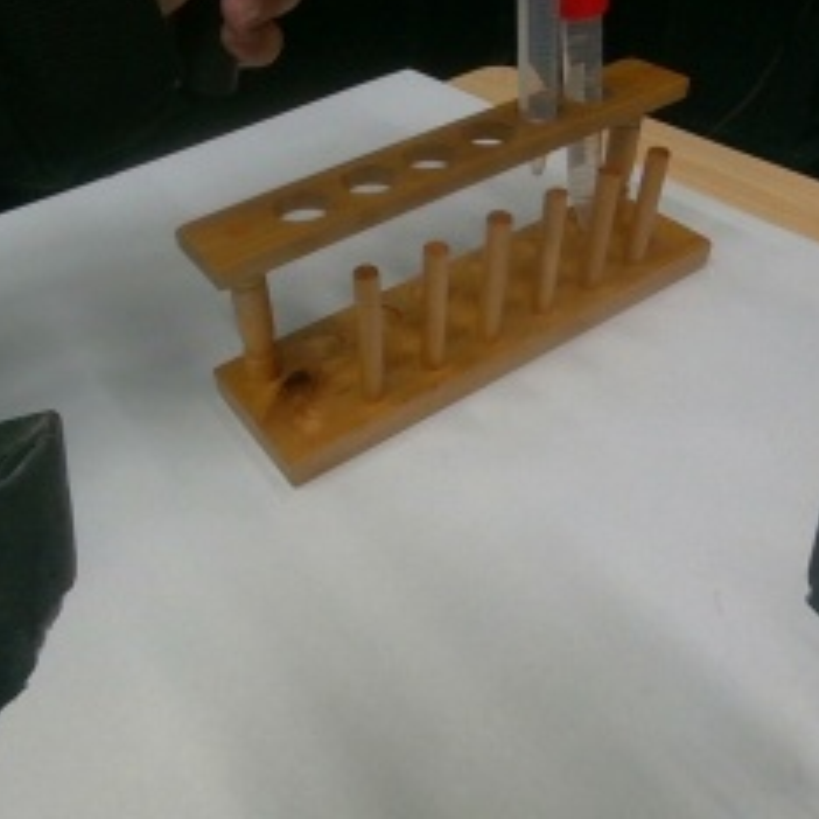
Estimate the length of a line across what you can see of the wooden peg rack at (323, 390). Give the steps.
Actual size: about 19.3 cm
Edge pixels: (244, 353), (659, 193)
Size in the image = sqrt((659 - 244)^2 + (353 - 193)^2) = 445 px
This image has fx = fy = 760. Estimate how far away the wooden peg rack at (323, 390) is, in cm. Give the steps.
Depth = focal length * actual size / size in the image = 760 * 19.3 / 445 = 33.0 cm
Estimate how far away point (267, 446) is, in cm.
29.9
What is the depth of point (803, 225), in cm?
43.8
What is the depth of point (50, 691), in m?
0.24
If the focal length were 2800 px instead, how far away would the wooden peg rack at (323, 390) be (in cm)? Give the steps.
Depth = focal length * actual size / size in the image = 2800 * 19.3 / 445 = 121.4 cm
